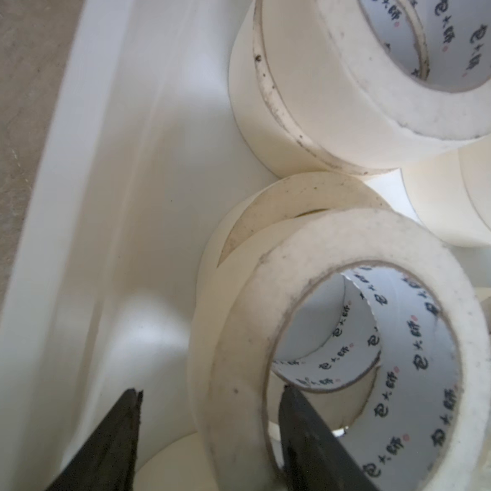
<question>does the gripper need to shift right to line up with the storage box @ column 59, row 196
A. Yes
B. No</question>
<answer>B</answer>
